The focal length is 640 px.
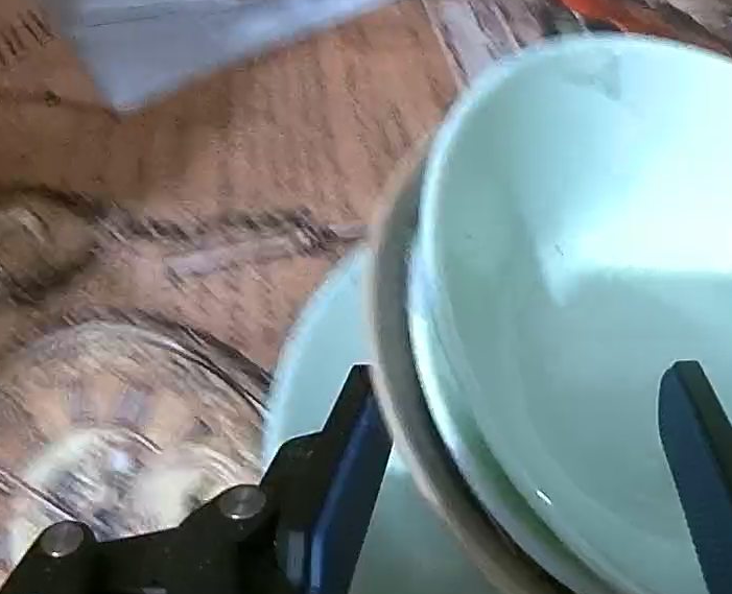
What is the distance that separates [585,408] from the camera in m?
0.133

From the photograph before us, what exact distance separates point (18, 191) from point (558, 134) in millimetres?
206

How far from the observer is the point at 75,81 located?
0.261m

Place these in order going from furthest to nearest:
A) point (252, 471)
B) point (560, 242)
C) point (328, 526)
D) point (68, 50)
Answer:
point (68, 50) > point (252, 471) > point (560, 242) > point (328, 526)

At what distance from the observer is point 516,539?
8.2 centimetres

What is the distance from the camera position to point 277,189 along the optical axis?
0.810 ft

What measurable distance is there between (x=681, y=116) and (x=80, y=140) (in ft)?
0.764

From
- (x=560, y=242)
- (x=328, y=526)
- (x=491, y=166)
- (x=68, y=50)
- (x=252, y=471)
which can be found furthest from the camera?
(x=68, y=50)

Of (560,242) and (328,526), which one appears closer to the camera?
(328,526)

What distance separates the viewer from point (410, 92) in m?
0.297

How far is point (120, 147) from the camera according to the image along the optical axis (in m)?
0.253

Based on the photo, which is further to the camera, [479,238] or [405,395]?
[479,238]

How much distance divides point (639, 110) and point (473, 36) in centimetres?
21.6

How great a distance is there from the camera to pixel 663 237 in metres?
0.157

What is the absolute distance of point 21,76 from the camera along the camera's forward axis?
0.825 ft

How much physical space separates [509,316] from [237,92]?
198 millimetres

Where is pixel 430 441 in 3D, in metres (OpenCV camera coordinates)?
(0.009, 0.021, 0.092)

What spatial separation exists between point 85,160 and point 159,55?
0.074 m

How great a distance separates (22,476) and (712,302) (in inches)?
7.85

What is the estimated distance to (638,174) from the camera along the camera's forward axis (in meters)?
0.153

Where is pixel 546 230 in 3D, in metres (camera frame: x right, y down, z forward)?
(0.043, -0.016, 0.148)

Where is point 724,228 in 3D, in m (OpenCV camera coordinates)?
(0.098, -0.018, 0.156)

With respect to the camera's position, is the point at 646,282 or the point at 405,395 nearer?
the point at 405,395
